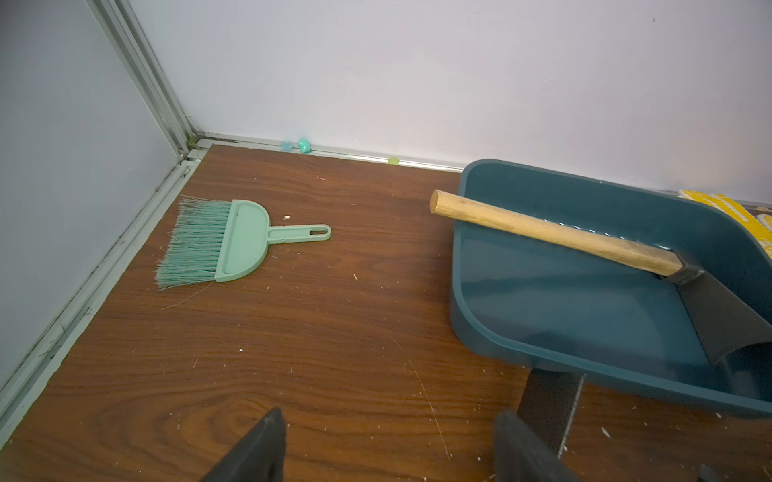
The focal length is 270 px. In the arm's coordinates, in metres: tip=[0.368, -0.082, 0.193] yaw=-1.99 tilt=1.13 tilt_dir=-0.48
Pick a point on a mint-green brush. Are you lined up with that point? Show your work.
Mint-green brush: pixel (223, 233)
Where the gripper would land if it went straight down: (362, 456)
Gap right in the picture: about -0.186 m
Gap up in the picture: about 0.217 m
Picture right, in the arm's axes = (cos(yaw), sin(yaw)) = (cos(-1.99), sin(-1.99)) = (-0.407, -0.913)
Picture up, in the arm's axes = (-sin(yaw), cos(yaw)) = (0.913, -0.407)
Move = gap right * picture right + gap up * picture up = -0.186 * (-0.407, -0.913) + 0.217 * (0.913, -0.407) = (0.274, 0.081) m
New position = tip + move = (0.368, -0.082) + (0.274, 0.081) = (0.642, -0.001) m
Distance to move = sqrt(0.274^2 + 0.081^2) = 0.286 m
Lined up (within 0.02 m)? 0.286 >= 0.02, so no
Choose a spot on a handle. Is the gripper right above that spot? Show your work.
Handle: pixel (631, 253)
Where the gripper would land if it went straight down: (362, 456)
Gap right in the picture: about 0.298 m
Gap up in the picture: about 0.180 m
Picture right, in the arm's axes = (cos(yaw), sin(yaw)) = (cos(-1.99), sin(-1.99)) = (-0.407, -0.913)
Picture up, in the arm's axes = (-sin(yaw), cos(yaw)) = (0.913, -0.407)
Move = gap right * picture right + gap up * picture up = 0.298 * (-0.407, -0.913) + 0.180 * (0.913, -0.407) = (0.043, -0.345) m
New position = tip + move = (0.368, -0.082) + (0.043, -0.345) = (0.411, -0.427) m
Distance to move = sqrt(0.043^2 + (-0.345)^2) = 0.348 m
Lined up (within 0.02 m)? 0.348 >= 0.02, so no
